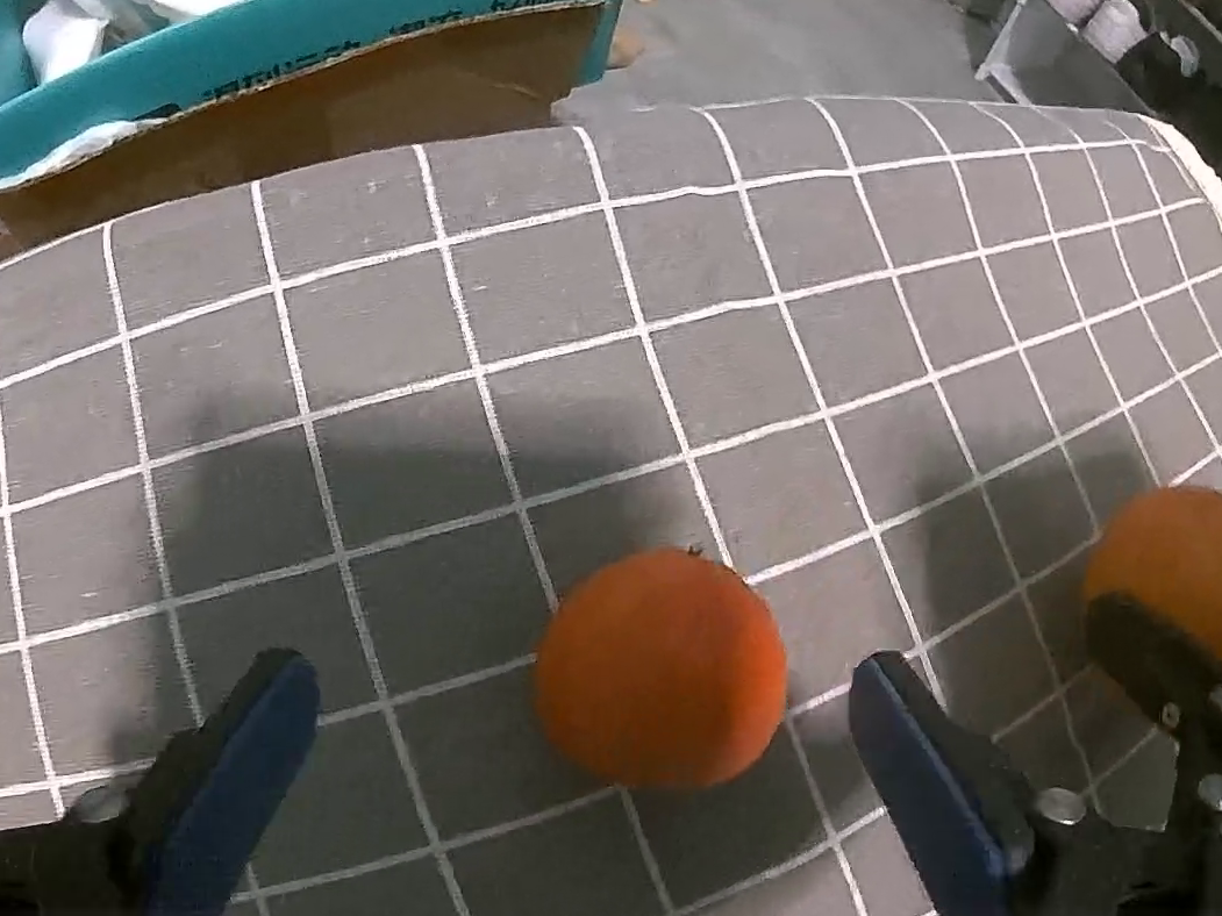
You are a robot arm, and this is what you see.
Out of the reddish-orange fruit located at 657,677 and the teal box, the one further from the camera is the teal box.
Edge to edge, the reddish-orange fruit located at 657,677 spans 43 mm.
distance from the teal box located at 283,31 to the reddish-orange fruit located at 657,677 is roughly 304 mm
